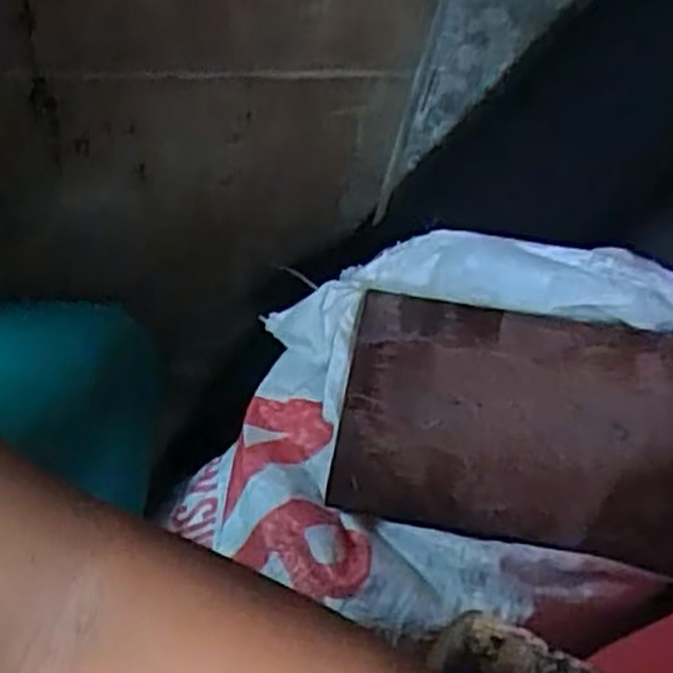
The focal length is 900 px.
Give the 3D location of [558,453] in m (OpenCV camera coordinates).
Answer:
(0.158, 0.086, 0.675)

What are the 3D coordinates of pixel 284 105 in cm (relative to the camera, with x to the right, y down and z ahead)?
(-5.1, -21.7, 86.1)

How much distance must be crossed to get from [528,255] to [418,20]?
9.61 inches

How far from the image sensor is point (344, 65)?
849mm

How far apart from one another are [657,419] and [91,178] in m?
0.59

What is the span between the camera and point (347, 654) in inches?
10.72

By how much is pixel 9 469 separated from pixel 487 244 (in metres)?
0.55

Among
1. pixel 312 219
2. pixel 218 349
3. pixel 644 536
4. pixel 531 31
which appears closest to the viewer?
pixel 644 536

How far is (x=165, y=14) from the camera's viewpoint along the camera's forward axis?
796mm

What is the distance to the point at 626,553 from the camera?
0.65m

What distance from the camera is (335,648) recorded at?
10.77 inches

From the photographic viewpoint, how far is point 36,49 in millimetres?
763

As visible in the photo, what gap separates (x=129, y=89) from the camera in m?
0.80

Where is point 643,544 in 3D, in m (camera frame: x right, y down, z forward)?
(0.209, 0.145, 0.647)

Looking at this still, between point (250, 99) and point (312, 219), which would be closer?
point (250, 99)

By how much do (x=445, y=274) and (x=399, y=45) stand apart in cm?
22.1

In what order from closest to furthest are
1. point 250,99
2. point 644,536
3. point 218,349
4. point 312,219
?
point 644,536, point 250,99, point 312,219, point 218,349

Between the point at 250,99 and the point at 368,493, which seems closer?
the point at 368,493

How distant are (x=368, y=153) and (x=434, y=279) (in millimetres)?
201

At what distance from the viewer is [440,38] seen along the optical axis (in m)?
0.82

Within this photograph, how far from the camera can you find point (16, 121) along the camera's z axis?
0.85 meters

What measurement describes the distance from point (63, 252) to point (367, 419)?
0.51 meters

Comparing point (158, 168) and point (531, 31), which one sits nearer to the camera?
point (531, 31)
